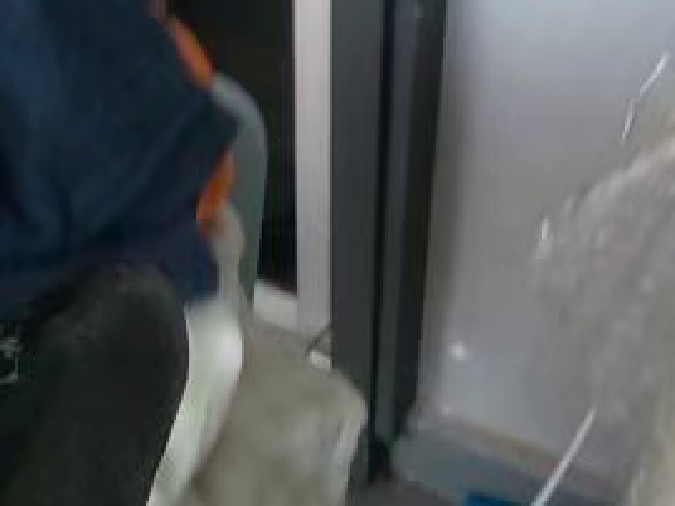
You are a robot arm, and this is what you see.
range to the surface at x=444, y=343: 39.0 in
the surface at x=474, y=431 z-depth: 40.8 in
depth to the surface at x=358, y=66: 32.9 in
